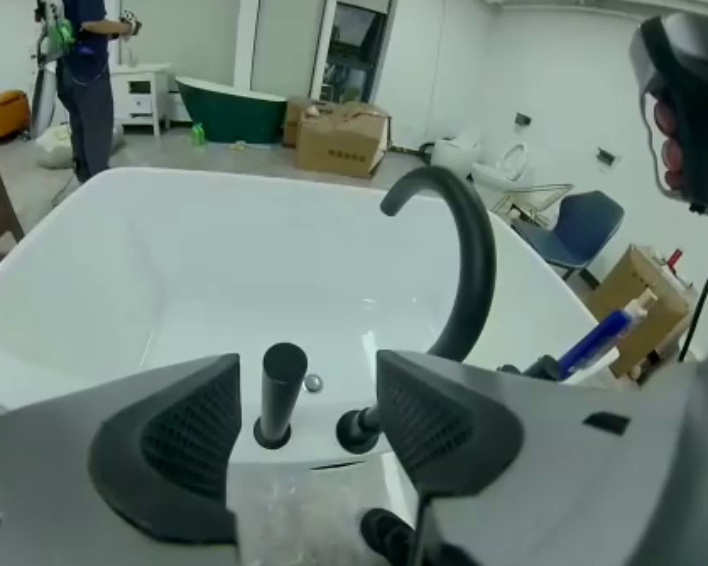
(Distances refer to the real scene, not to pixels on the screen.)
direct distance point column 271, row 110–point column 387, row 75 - 1.72 m
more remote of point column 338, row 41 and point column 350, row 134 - point column 338, row 41
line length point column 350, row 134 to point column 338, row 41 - 1.80 m
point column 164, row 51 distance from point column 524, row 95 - 4.55 m
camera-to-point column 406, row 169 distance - 2.98 m
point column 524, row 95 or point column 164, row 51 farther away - point column 524, row 95
